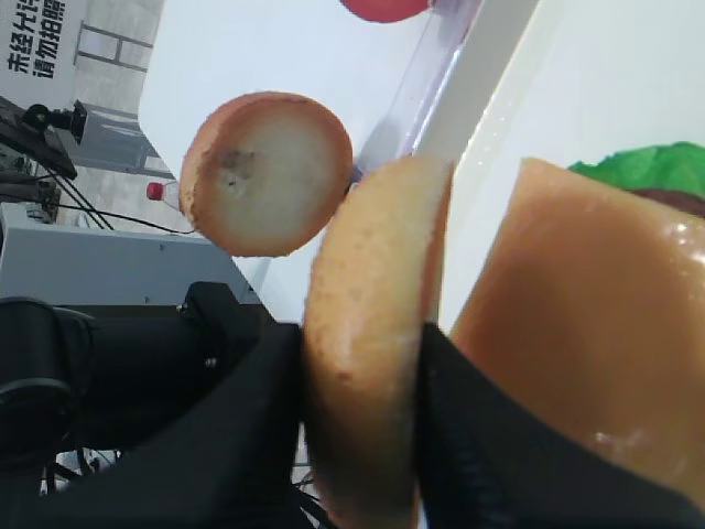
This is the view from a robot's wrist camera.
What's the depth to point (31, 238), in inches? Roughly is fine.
About 29 in
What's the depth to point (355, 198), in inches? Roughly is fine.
About 5 in
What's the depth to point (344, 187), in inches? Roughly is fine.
About 12 in
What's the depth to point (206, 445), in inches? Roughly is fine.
About 3 in
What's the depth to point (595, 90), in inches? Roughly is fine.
About 9 in
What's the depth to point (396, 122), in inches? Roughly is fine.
About 11 in
